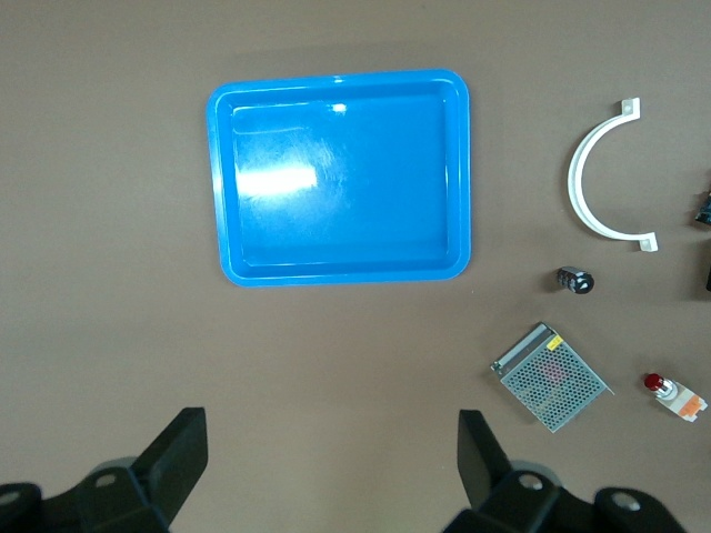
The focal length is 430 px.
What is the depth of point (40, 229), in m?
0.615
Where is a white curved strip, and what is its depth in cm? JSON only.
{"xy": [630, 106], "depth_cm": 53.8}
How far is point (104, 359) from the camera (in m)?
0.643
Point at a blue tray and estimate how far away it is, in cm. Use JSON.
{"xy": [341, 171], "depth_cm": 58.3}
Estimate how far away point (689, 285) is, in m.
0.591
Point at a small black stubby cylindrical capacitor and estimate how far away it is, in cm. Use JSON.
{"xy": [573, 278], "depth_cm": 55.0}
